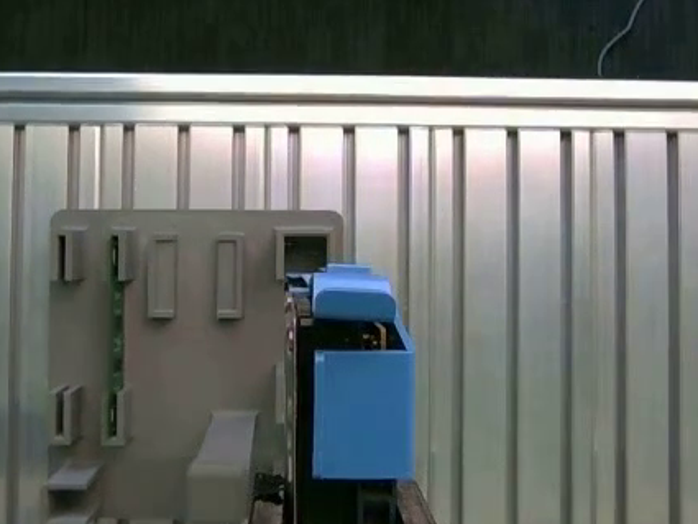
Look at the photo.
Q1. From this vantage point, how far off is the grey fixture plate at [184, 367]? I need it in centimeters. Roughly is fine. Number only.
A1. 45

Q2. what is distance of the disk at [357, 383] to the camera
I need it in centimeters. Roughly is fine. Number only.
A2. 12

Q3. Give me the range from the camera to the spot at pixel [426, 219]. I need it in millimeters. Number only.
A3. 475

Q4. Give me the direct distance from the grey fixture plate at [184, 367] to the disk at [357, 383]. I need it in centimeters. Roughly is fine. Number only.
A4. 35

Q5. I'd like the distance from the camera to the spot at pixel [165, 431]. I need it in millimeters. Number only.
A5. 450

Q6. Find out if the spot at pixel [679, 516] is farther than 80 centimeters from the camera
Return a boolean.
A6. False

